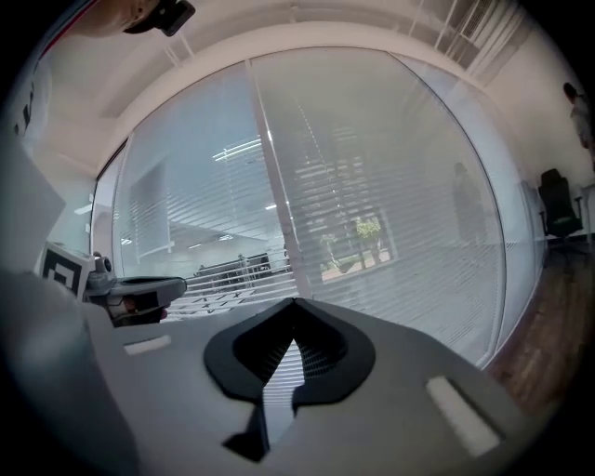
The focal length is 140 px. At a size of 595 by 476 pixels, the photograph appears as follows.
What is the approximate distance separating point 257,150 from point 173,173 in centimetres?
37.2

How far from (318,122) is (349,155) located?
0.161 metres

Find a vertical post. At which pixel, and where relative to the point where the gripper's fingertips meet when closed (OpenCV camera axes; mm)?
(272, 176), offset (-63, -227, 271)

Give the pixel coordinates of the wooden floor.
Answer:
[548, 334]

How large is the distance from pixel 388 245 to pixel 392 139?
352 mm

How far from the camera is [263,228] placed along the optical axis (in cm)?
37.4

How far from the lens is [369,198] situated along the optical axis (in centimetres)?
35.2

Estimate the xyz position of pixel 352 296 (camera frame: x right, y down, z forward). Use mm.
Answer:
(145, 155, 338)

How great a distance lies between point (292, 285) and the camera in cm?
35.3

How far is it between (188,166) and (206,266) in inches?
15.05

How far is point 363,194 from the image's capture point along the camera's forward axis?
35.4 centimetres

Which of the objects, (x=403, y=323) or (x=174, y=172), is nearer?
(x=403, y=323)

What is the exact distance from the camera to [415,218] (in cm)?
33.5

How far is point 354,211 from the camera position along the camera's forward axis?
0.353 m

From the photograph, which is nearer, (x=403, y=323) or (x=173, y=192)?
(x=403, y=323)

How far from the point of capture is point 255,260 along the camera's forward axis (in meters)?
0.371

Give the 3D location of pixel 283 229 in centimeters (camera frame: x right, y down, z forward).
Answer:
(-3.8, -2.1, 36.4)

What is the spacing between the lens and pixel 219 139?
0.412 metres
